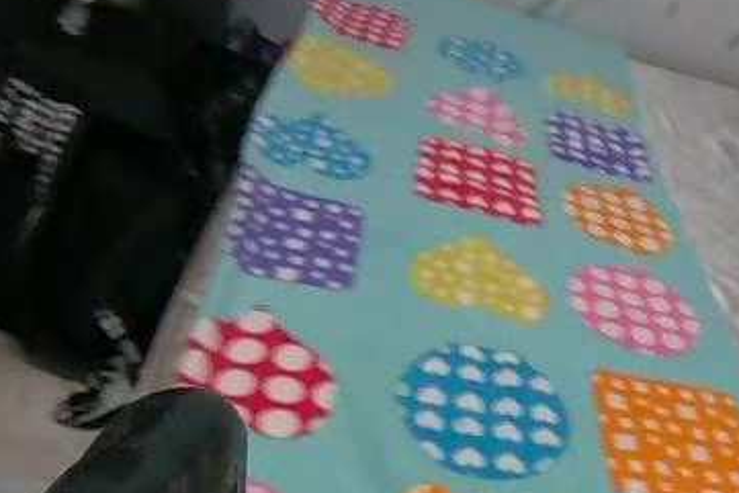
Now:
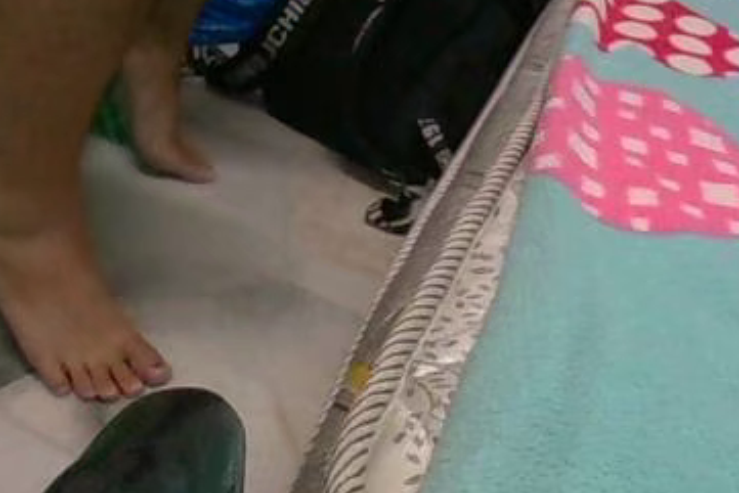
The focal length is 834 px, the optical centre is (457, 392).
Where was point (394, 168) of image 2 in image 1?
[79, 353]
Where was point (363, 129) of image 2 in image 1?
[40, 321]
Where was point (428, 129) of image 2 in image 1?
[107, 322]
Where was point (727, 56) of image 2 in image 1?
[316, 397]
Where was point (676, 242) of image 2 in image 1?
out of view
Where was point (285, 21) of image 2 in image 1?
out of view
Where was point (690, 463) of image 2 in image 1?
out of view
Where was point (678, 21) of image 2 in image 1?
[277, 355]
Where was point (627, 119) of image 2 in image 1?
out of view
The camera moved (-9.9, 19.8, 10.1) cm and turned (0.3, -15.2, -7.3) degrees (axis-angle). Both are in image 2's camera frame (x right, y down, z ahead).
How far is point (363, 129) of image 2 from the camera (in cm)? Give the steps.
Same point in image 1: (40, 321)
Lens distortion: small
Without the rotation = (40, 321) rotated by (-0.3, 15.2, 7.3) degrees = (300, 297)
Disparity in y = 297 − 129 = 168 px
Pixels from centre = 297 − 392 = -95 px
Depth = (focal length × move down − pixels from centre × move ahead) / disparity = (834 × 19.8 − (-95) × 10.1) / 168 = (16513.2 − (-959.5)) / 168 = 17472.7 / 168 = 104.0 cm
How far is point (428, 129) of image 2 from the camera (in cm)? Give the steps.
Same point in image 1: (107, 322)
Lens distortion: small
Without the rotation = (107, 322) rotated by (-0.3, 15.2, 7.3) degrees = (356, 304)
Disparity in y = 304 − 129 = 175 px
Pixels from centre = 304 − 392 = -88 px
Depth = (focal length × move down − pixels from centre × move ahead) / disparity = (834 × 19.8 − (-88) × 10.1) / 175 = (16513.2 − (-888.8)) / 175 = 17402 / 175 = 99.4 cm
